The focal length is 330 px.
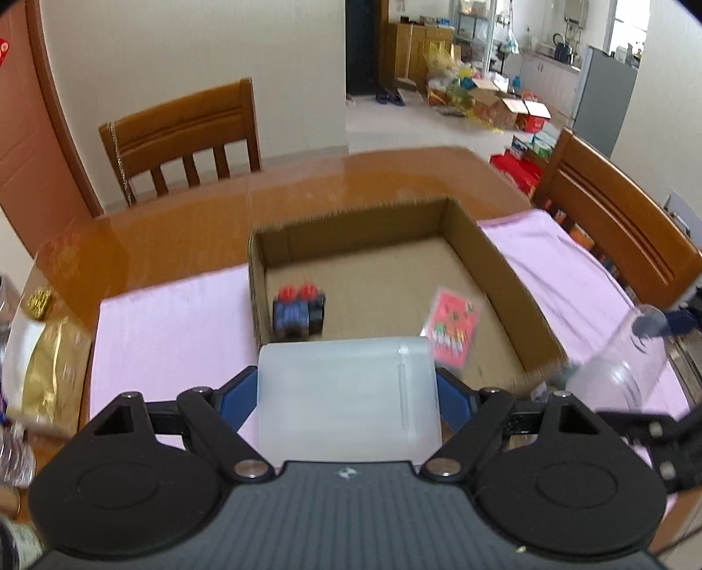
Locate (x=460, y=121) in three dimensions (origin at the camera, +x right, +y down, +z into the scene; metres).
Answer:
(1.106, -1.705, 2.749)

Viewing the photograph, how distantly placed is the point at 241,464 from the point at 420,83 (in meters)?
4.096

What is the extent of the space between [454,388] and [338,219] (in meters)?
0.287

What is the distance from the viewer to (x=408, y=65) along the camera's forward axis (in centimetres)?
298.1

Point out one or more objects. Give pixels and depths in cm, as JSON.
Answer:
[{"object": "frosted plastic box", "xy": [349, 401], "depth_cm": 12.8}]

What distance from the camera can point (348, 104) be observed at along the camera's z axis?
2919mm

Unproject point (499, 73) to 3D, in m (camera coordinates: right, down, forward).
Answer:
(2.011, -2.933, 3.236)

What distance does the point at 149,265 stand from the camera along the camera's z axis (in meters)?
0.414

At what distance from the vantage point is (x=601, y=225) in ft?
1.555

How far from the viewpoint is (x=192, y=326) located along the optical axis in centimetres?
34.9

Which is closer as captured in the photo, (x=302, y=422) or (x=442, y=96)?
(x=302, y=422)

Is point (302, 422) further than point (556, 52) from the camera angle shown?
No

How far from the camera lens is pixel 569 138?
1.576 ft

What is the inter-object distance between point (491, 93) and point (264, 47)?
7.257ft

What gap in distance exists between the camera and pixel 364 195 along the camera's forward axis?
1.676ft

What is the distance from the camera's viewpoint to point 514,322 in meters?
0.310

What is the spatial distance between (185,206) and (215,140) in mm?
291

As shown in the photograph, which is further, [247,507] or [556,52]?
[556,52]
